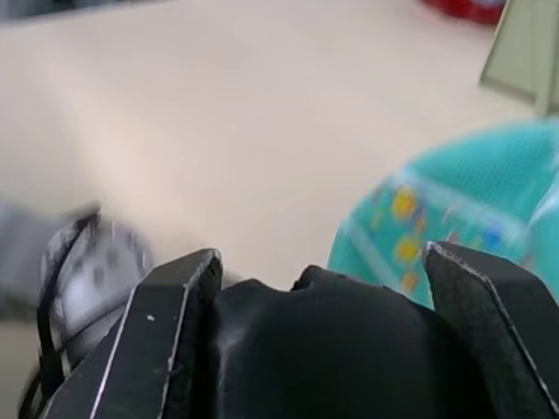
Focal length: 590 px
(1) I need to know: is pixel <497, 418> nearer the camera than pixel <79, 226> is? (yes/no)
Solution: Yes.
(2) What is the depth value of pixel <523, 287> (centimeters)?
Solution: About 7.4 cm.
(3) Length of the straight line joining pixel <458, 186> and pixel <79, 226> (centimeters)?
Solution: About 19.5 cm.
(4) Please report the distance between the lens and pixel <458, 186>. (Unit: centimeters)
Solution: About 27.4 cm.
